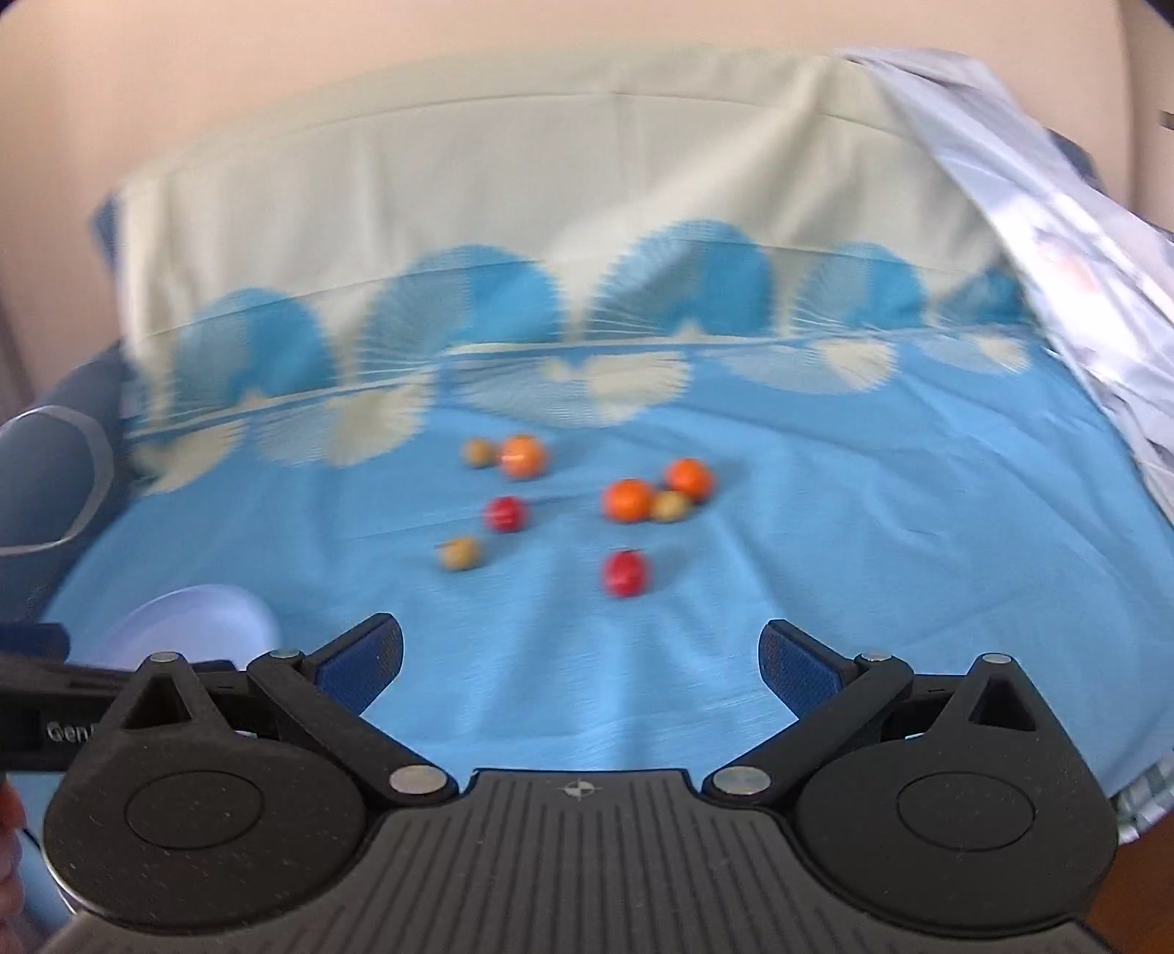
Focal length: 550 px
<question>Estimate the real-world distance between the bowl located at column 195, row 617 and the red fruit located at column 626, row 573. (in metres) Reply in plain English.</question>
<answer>Straight-line distance, the bowl located at column 195, row 617 to the red fruit located at column 626, row 573: 0.334 metres.</answer>
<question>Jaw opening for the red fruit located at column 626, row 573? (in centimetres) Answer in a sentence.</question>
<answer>The red fruit located at column 626, row 573 has a width of 3.2 centimetres.</answer>
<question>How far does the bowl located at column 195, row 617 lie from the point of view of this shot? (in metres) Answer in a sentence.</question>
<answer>The bowl located at column 195, row 617 is at a depth of 0.345 metres.</answer>
